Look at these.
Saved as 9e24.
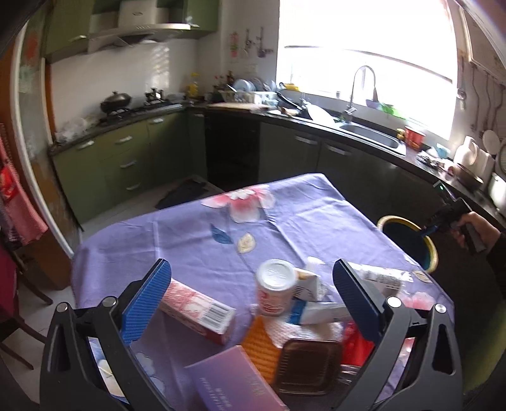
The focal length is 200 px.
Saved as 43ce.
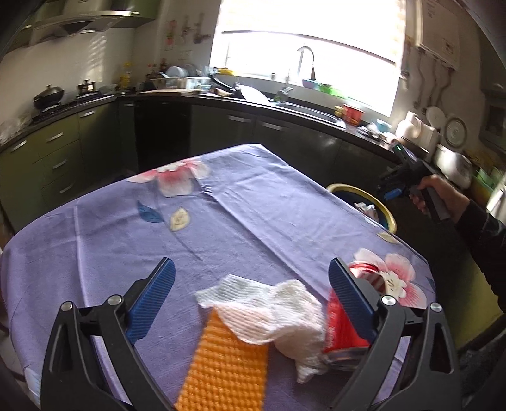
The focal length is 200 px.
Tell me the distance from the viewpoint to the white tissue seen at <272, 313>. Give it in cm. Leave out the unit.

16.0

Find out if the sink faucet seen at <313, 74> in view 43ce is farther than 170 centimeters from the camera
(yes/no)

No.

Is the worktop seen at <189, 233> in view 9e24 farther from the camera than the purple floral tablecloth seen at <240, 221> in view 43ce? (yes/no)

Yes.

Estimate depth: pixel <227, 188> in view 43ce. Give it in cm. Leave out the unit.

35.9

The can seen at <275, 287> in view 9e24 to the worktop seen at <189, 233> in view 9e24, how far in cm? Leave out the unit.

22.1

